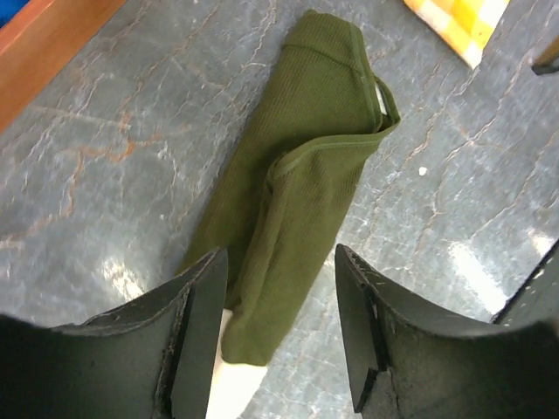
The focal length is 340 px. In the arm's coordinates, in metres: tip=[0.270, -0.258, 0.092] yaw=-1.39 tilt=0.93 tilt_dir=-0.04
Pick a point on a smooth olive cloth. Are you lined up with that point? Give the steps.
Smooth olive cloth: pixel (276, 209)
Going straight down, the gripper lands at: (255, 244)
Offset right in the image ≈ 0.014 m
Offset up in the image ≈ 0.021 m
Image right, in the arm's axes = (cos(yaw), sin(yaw)) = (cos(-1.39), sin(-1.39)) = (0.180, -0.984)
Image up, in the arm's axes = (-sin(yaw), cos(yaw)) = (0.984, 0.180)
Move = offset right * image right + offset up * image up = 0.014 * (0.180, -0.984) + 0.021 * (0.984, 0.180) = (0.023, -0.010) m
Goal = tip + move = (0.270, -0.258) + (0.023, -0.010) = (0.293, -0.268) m
Distance to move = sqrt(0.023^2 + (-0.010)^2) = 0.025 m
Lined up (within 0.02 m)? 0.025 >= 0.02, so no
